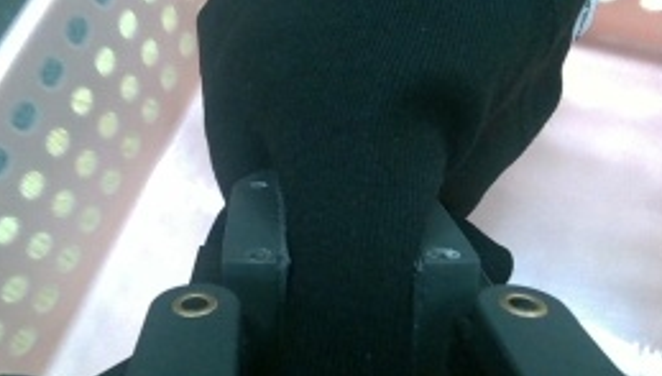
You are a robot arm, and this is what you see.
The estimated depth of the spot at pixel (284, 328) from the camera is 7.6 cm.
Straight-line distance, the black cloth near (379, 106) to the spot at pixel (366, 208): 1.6 cm.
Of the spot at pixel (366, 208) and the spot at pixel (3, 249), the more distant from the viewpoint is the spot at pixel (3, 249).
